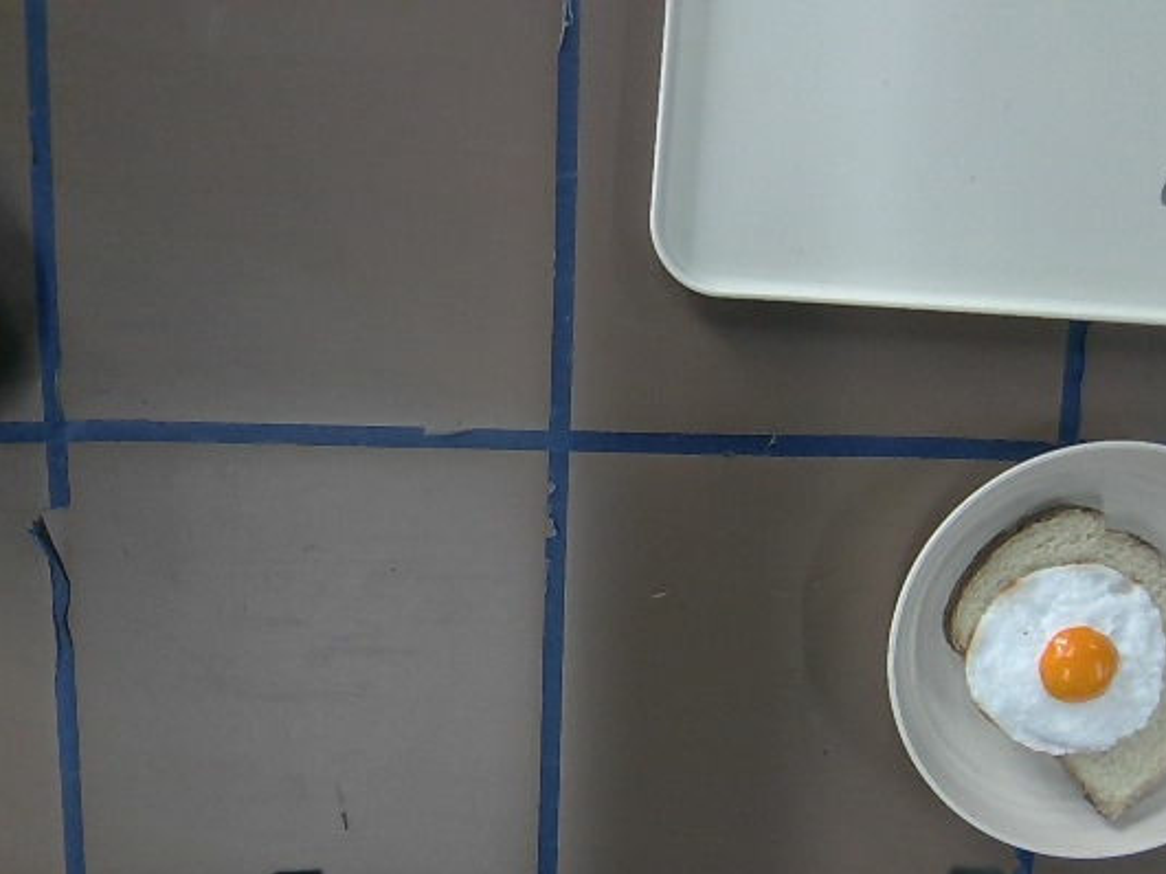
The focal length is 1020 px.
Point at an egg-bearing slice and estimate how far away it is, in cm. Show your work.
Position in the image: (1066, 653)
Edges: (967, 659), (1164, 659)
Span in pixels = 1164 − 967 = 197 px
Real span ≈ 9.0 cm
Distance = focal length × real span / span in pixels = 1020 × 9.0 / 197 = 46.6 cm
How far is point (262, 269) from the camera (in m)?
0.472
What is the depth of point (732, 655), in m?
0.498
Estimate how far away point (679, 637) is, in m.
0.497
